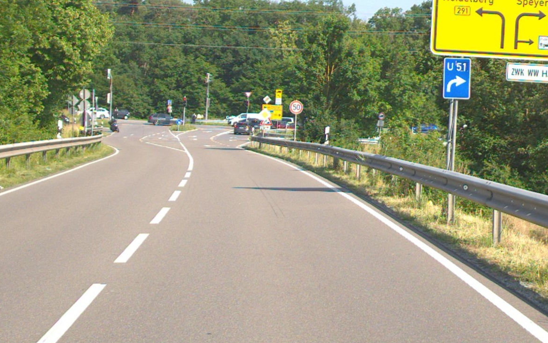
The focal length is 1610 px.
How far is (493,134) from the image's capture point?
4240 cm

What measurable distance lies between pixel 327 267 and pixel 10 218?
8715 mm

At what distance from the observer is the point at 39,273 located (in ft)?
50.3

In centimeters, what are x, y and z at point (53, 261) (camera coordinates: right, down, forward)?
(-226, 91, 1661)

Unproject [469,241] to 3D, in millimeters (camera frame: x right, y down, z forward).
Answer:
(2293, 820, 18856)

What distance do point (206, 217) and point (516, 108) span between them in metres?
18.7

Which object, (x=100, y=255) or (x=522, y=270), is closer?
(x=522, y=270)

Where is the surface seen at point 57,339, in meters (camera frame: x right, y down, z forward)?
(-1.44, 1.12, 10.85)

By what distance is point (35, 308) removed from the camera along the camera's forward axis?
12561mm

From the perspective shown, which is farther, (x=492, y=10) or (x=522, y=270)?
(x=492, y=10)

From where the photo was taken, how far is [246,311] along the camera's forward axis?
1240 cm

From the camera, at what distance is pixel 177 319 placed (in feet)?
39.3

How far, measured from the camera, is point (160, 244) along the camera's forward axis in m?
18.8

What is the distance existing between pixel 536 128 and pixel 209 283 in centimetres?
2513

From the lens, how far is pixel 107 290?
547 inches

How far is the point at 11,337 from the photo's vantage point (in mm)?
11169

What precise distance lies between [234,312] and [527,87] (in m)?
26.8

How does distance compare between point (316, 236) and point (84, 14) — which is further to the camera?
point (84, 14)

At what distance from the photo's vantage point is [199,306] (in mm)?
12728

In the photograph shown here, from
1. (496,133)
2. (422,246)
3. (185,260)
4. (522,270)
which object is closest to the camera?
(522,270)

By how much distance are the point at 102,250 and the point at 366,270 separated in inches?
145

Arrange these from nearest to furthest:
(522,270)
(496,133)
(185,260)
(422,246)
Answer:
1. (522,270)
2. (185,260)
3. (422,246)
4. (496,133)

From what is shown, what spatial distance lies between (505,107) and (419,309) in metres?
28.0
